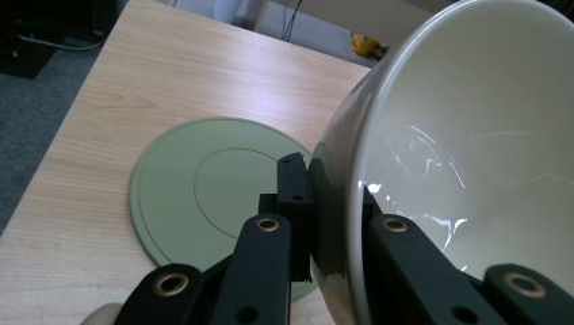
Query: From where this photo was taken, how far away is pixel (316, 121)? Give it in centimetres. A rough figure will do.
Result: 32 centimetres
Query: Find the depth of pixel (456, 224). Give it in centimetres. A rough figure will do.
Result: 16 centimetres
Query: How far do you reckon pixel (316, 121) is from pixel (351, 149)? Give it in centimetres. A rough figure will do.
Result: 25 centimetres
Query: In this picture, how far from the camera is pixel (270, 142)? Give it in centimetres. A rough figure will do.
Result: 26 centimetres
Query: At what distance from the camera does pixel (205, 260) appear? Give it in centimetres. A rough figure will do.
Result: 17 centimetres
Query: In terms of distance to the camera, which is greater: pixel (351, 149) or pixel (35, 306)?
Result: pixel (35, 306)
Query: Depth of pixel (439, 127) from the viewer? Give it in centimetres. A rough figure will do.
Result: 16 centimetres
